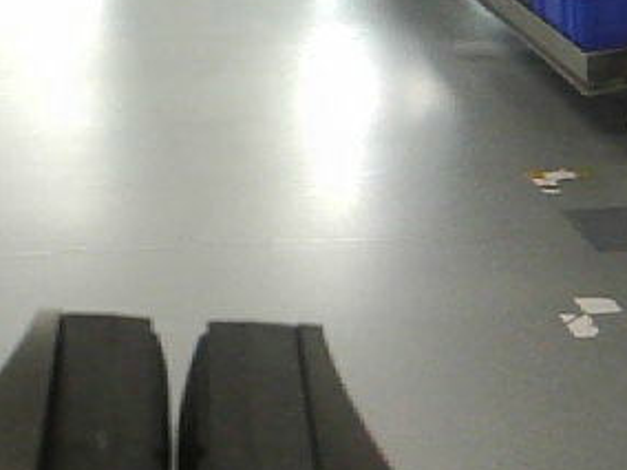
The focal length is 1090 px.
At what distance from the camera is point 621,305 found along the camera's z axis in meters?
2.036

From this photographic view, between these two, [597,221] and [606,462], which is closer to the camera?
[606,462]

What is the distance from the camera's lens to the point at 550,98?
9.545 ft

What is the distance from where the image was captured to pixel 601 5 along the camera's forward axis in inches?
100.61

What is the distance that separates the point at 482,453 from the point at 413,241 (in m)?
0.627

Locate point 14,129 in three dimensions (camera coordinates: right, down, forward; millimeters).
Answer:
(-723, -255, 2577)

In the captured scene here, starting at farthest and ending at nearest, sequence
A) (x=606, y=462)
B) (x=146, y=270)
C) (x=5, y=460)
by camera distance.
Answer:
(x=146, y=270)
(x=606, y=462)
(x=5, y=460)

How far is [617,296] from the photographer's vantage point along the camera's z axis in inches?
81.37

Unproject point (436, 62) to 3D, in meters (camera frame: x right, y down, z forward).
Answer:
(0.342, -0.486, 3.127)

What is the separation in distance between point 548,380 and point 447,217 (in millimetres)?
547

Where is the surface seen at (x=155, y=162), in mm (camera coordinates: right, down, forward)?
(-357, -165, 2469)

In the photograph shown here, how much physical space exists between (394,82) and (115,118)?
0.771m

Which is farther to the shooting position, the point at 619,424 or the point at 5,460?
the point at 619,424

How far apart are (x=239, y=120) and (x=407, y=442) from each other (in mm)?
1242

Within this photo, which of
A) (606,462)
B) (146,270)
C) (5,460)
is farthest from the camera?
(146,270)

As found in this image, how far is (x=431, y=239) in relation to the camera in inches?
87.29

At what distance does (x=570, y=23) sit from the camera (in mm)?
2617

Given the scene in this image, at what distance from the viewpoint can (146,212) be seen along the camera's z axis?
7.351 ft

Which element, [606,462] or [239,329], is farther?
[606,462]

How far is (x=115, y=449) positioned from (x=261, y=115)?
104.72 inches

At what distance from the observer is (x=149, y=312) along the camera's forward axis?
1.900 m

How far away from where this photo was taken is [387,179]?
8.034 ft

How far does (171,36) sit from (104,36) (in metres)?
0.202
